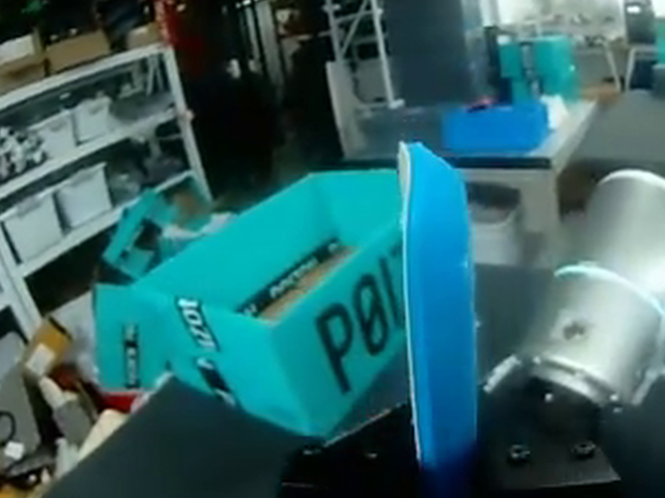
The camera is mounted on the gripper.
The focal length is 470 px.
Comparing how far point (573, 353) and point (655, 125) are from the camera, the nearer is point (573, 353).
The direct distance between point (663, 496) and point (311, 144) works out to 4.53 m.
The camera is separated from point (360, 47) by 4.41 m.
